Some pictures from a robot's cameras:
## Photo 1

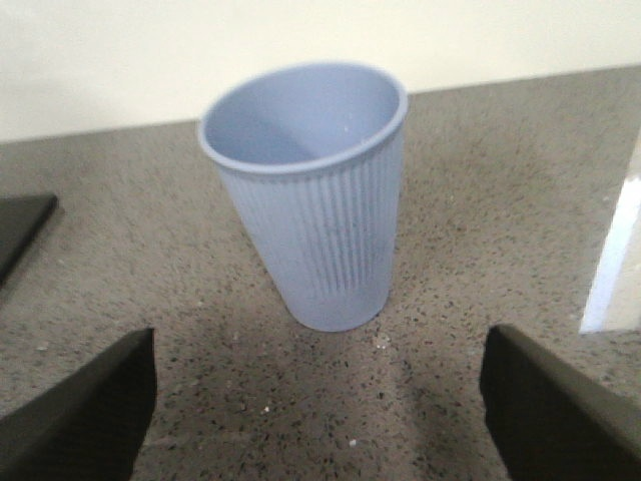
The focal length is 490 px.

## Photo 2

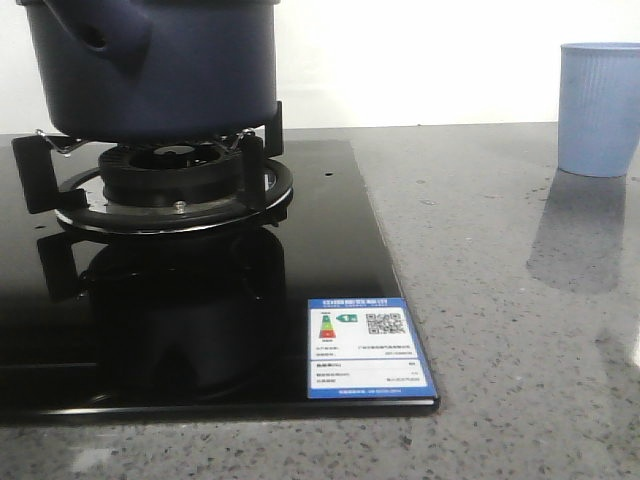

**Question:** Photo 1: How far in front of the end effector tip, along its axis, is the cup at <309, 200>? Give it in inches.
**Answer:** ~2.6 in

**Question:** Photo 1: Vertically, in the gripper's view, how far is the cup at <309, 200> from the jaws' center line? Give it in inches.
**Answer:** Up by 0.8 in

